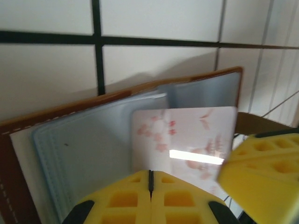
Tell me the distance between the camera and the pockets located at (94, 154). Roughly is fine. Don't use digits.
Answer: Eight centimetres
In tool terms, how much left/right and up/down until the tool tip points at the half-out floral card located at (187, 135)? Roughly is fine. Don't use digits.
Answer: Right: two centimetres, up: two centimetres
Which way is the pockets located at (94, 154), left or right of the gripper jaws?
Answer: Left
